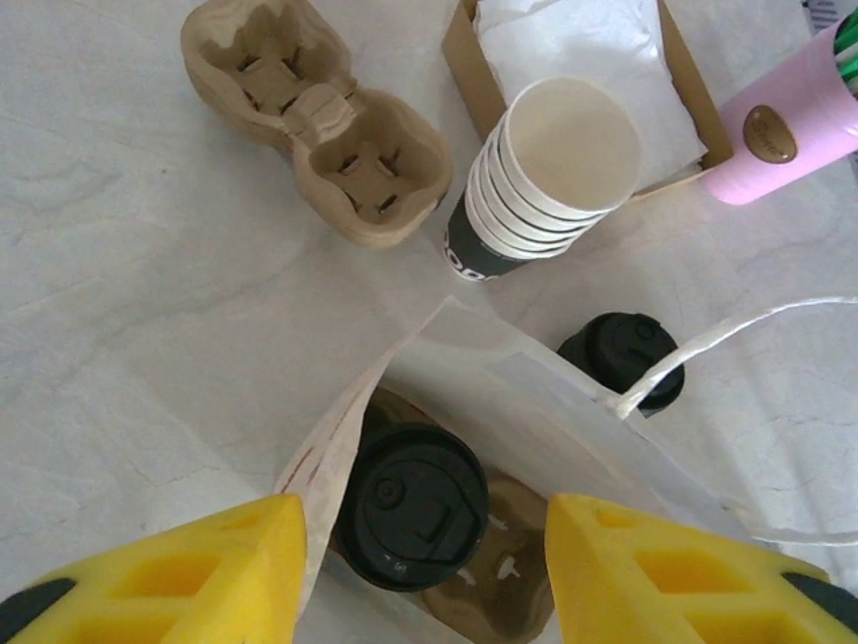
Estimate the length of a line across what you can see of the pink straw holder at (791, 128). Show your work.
Actual size ≈ 9.9 cm
Edge pixels: (756, 81), (820, 168)
Size in pixels = √((820 - 756)² + (168 - 81)²) = 108 px
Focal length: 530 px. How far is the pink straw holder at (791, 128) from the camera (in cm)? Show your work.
Distance = focal length × actual size / size in pixels = 530 × 9.9 / 108 = 48.6 cm
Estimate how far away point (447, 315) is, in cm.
18.0
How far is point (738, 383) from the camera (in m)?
0.516
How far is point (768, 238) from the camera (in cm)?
56.4
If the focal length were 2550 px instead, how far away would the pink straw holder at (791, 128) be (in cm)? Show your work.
Distance = focal length × actual size / size in pixels = 2550 × 9.9 / 108 = 233.8 cm
